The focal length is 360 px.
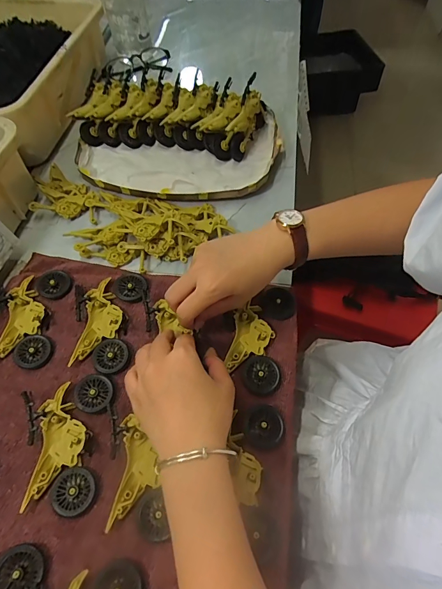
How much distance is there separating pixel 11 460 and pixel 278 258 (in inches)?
12.01

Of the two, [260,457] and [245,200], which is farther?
[245,200]

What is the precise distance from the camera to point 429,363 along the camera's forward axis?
219 millimetres

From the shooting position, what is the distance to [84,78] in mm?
620

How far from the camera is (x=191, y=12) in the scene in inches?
32.14

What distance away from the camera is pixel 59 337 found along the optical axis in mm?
387

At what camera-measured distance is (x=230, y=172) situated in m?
0.525

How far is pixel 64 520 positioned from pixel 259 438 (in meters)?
0.178

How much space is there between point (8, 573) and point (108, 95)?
0.586 m

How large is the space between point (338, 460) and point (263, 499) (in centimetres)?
7.2

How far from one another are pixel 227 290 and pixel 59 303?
21.0 centimetres

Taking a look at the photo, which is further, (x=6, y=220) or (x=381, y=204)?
(x=6, y=220)

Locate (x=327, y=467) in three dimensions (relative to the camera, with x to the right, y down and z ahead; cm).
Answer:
(9.5, 15.4, 31.7)

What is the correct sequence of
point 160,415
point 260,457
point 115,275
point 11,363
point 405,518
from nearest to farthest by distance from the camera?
point 405,518 < point 160,415 < point 260,457 < point 11,363 < point 115,275

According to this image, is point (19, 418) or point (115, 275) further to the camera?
point (115, 275)

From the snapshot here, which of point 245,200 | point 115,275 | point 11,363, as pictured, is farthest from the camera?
point 245,200

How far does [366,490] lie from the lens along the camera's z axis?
0.244 meters

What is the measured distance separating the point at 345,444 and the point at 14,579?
279 millimetres

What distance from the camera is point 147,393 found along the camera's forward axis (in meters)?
0.286

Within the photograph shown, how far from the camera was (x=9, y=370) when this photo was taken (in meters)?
0.368

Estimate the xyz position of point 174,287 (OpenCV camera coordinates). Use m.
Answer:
(-0.044, -0.007, 0.338)

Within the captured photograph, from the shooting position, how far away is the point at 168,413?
10.35 inches

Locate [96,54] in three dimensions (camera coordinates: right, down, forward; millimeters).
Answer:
(-217, -416, 619)
